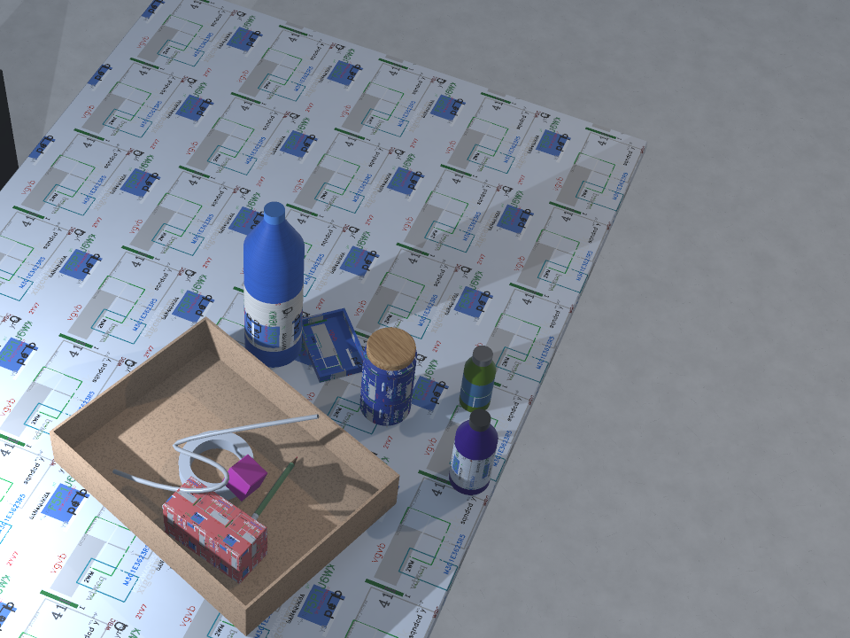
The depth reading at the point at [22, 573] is 2.21 m.
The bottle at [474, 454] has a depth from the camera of 2.26 m.
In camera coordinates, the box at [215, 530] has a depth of 2.19 m.
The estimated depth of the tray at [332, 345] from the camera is 2.49 m.
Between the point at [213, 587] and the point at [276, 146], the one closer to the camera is the point at [213, 587].
